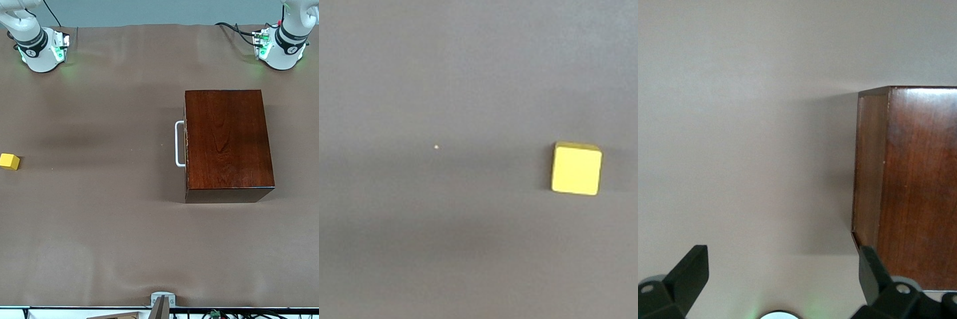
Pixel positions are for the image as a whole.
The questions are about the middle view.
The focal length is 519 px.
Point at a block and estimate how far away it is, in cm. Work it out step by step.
Position in the image: (575, 167)
Opposite edges: (573, 194), (579, 142)
Size in pixels = sqrt((579 - 573)^2 + (194 - 142)^2) = 52 px
Physical size: about 5.7 cm
Distance from the camera = focal length * physical size / size in pixels = 519 * 5.7 / 52 = 56.9 cm
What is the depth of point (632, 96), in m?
0.595
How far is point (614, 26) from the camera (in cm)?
58.2
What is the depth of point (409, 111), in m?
0.606
